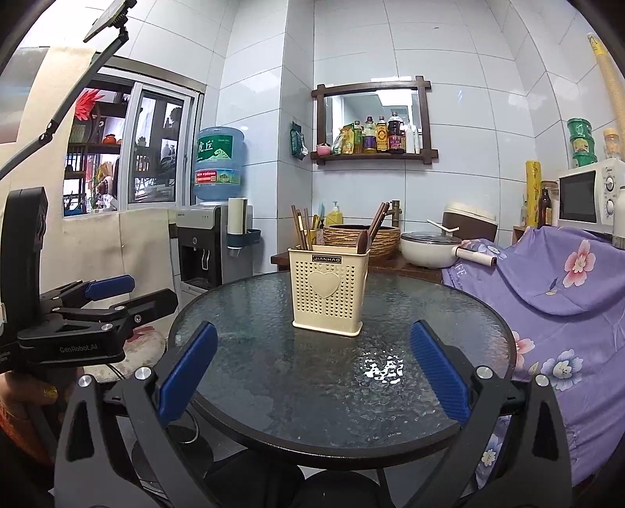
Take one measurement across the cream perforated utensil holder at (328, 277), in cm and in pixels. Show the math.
True size ~ 13.4 cm
Edges: (292, 286), (363, 293)
Size in pixels = sqrt((363 - 292)**2 + (293 - 286)**2) = 71 px
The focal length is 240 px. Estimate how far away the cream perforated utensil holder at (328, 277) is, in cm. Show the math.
Depth = focal length * true size / size in pixels = 240 * 13.4 / 71 = 45.3 cm
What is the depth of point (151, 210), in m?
1.03
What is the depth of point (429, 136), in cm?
114.8
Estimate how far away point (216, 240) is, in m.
1.05
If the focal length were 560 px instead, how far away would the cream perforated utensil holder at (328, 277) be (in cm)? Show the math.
Depth = focal length * true size / size in pixels = 560 * 13.4 / 71 = 105.7 cm
